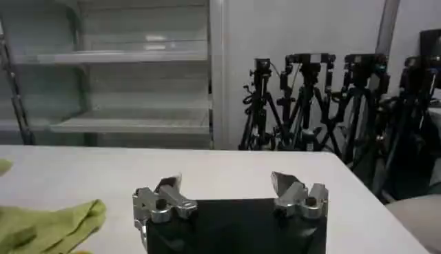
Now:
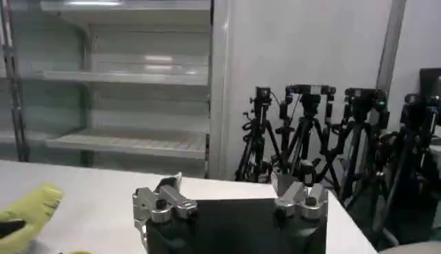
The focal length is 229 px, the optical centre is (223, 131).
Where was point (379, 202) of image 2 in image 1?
[378, 165]
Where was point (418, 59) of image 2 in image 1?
[418, 21]
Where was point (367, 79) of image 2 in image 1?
[367, 44]
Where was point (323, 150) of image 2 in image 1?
[324, 118]
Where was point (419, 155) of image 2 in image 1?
[418, 118]
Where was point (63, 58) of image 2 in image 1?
[55, 40]
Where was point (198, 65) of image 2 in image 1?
[196, 40]
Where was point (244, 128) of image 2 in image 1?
[245, 101]
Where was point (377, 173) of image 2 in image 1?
[377, 137]
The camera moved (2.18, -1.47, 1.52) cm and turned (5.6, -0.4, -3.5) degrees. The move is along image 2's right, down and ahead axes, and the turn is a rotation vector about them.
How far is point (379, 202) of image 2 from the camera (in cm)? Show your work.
Same point in image 1: (378, 165)
Lens distortion: small
Corrected for the turn = (378, 165) rotated by (-5.6, 0.4, 3.5) degrees = (381, 198)
Parallax in y = 198 - 202 = -4 px, too small to triangulate
Depth by eye: about 154.2 cm
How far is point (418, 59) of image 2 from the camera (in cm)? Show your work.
Same point in image 1: (418, 21)
Lens distortion: small
Corrected for the turn = (418, 21) rotated by (-5.6, 0.4, 3.5) degrees = (419, 58)
Parallax in x = 419 - 418 = 1 px, too small to triangulate
Depth by eye: about 148.1 cm
